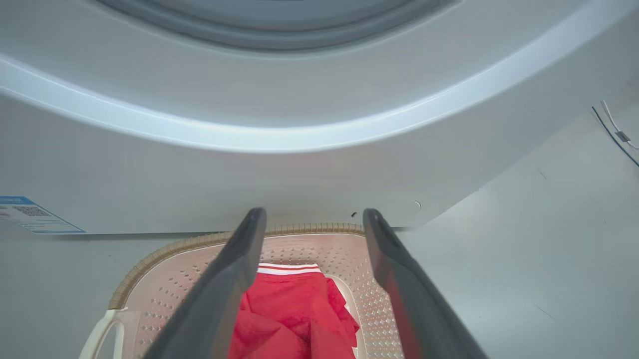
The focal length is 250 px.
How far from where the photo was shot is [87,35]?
127 mm

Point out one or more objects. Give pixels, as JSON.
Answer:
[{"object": "blue sticker", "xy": [30, 215]}]

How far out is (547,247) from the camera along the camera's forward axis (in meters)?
0.49

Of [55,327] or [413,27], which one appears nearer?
[413,27]

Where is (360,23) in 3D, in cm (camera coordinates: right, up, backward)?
(2.4, 8.9, -14.0)

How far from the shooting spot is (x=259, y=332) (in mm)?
210

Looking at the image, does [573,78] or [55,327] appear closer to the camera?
[573,78]

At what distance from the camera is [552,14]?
0.448ft

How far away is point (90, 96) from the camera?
0.16 meters

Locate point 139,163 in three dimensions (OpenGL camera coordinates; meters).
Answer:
(-0.145, 0.011, -0.195)

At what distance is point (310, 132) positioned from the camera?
201 mm

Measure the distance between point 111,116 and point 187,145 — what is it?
0.05 metres

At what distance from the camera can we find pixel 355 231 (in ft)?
0.85

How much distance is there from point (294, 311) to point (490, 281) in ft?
1.23

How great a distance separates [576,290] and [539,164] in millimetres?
333

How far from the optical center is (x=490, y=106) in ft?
0.62

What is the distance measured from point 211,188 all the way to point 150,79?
114mm

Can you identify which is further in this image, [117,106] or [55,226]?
[55,226]
